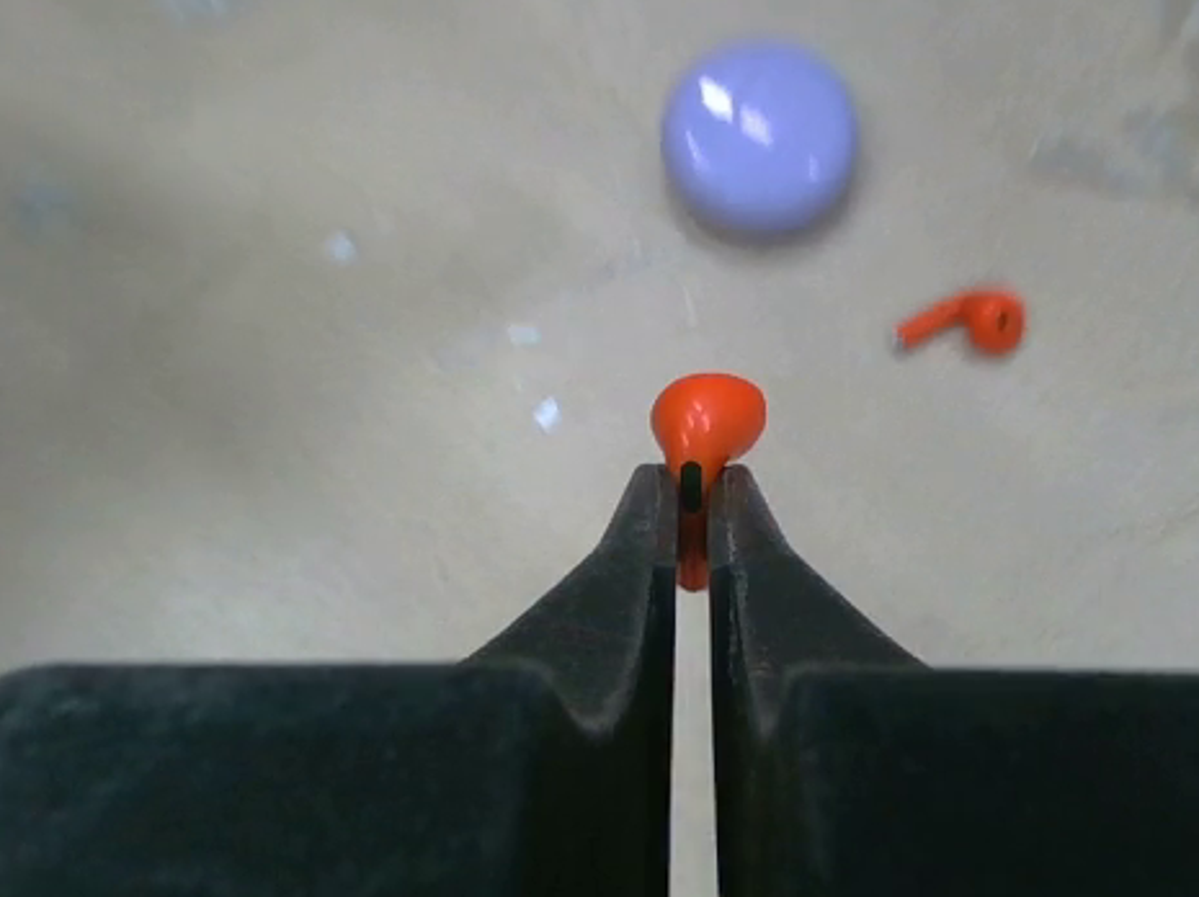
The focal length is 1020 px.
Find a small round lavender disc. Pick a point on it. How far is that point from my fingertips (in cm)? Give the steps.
Where the fingertips would meet: at (695, 489), depth ~ 15.0 cm
Small round lavender disc: at (756, 117), depth ~ 24.8 cm
Forward = object depth - fingertip depth = 24.8 - 15.0 = 9.8 cm
Right of the fingertips ~ 1.4 cm
Down from the fingertips ~ -8.1 cm
Distance = sqrt(forward**2 + right**2 + down**2) = sqrt(9.8**2 + 1.4**2 + (-8.1)**2) = 12.8 cm
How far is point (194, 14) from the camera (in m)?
0.28
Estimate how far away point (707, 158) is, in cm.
24.7
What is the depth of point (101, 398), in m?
0.26
